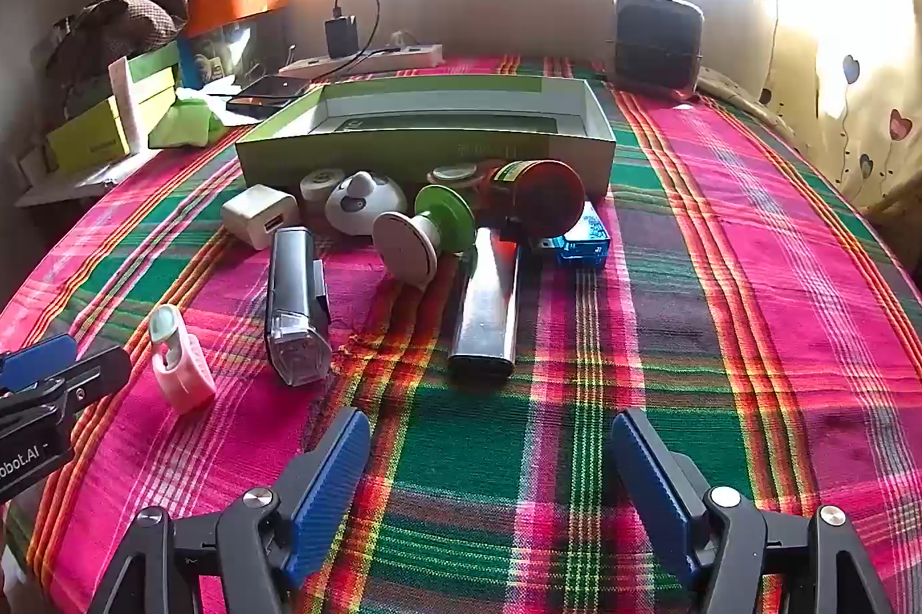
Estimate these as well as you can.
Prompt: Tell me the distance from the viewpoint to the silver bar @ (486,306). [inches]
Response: It's 5.8 inches away.

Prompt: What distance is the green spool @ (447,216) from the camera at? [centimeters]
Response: The camera is 17.0 centimeters from the green spool @ (447,216).

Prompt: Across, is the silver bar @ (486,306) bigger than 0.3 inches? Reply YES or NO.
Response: YES

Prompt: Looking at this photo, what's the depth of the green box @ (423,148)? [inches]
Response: Roughly 8.4 inches.

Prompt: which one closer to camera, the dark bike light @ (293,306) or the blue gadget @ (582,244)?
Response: The dark bike light, it seems.

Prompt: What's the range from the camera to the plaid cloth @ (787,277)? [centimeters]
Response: Close to 17.6 centimeters.

